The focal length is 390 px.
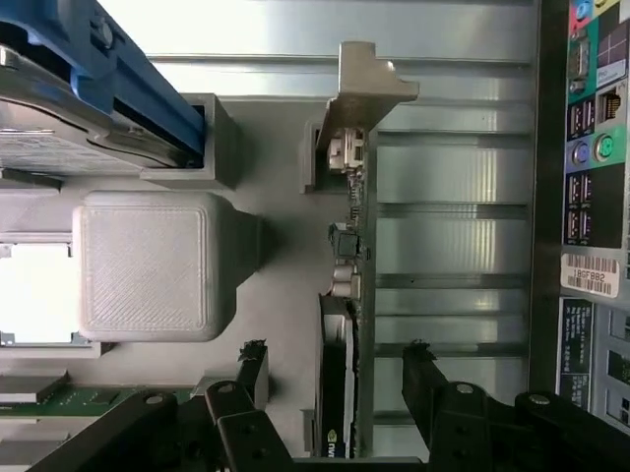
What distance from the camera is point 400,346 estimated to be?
220 millimetres

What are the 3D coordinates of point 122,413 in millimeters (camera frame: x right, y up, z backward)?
(-45, -40, -89)

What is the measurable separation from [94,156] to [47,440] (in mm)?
169

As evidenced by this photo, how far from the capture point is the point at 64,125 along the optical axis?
3.92 inches

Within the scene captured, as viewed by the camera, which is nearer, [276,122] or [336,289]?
[336,289]

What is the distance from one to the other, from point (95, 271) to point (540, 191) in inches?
8.11

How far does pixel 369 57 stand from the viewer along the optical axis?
0.09 m

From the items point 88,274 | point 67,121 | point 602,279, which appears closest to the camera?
point 88,274

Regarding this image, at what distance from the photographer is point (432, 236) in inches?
8.54

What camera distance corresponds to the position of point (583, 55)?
184 millimetres

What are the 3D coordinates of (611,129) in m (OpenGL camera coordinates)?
(0.131, 0.049, -0.168)

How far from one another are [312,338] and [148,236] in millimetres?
158

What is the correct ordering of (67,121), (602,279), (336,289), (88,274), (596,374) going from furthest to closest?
(596,374) > (602,279) > (336,289) > (67,121) > (88,274)

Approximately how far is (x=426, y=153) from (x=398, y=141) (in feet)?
0.06

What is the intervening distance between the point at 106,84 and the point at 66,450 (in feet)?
0.26

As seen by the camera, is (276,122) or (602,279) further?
(276,122)

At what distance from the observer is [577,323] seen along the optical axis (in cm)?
20.2

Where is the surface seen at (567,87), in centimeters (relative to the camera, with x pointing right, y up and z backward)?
(12.9, 7.9, -19.5)

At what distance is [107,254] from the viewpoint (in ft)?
0.23

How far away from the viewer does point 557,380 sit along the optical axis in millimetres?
204

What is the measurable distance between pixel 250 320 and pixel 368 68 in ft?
0.51

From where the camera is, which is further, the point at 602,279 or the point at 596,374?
the point at 596,374

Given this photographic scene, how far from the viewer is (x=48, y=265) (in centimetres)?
19.4
